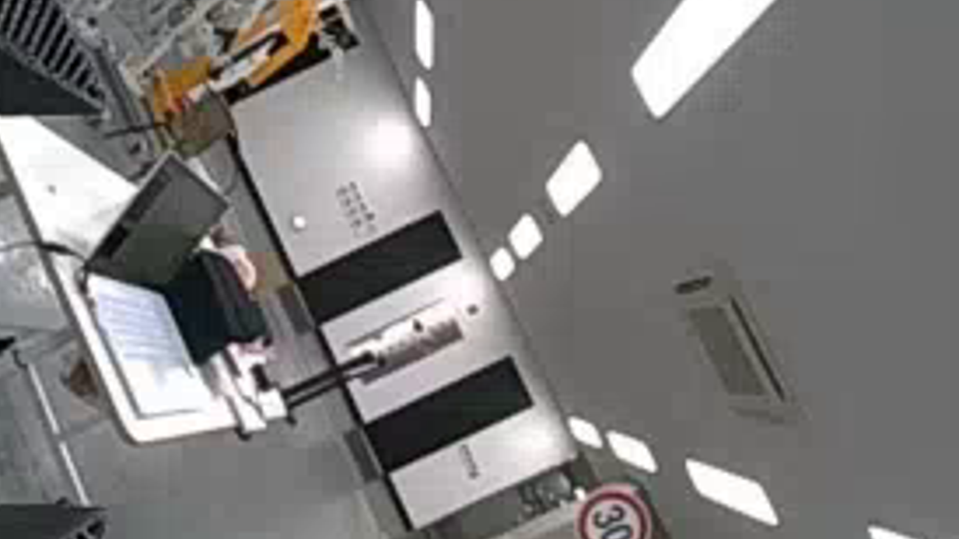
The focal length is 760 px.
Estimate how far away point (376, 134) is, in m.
9.03
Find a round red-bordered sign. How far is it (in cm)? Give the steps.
Pixel: (614, 523)
Edges: (575, 523), (652, 523)
Size in pixels = 652 - 575 = 77 px
Physical size: about 47.4 cm
Depth = focal length * physical size / size in pixels = 760 * 47.4 / 77 = 467.8 cm
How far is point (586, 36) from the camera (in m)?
4.25
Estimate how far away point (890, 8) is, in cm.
216.7
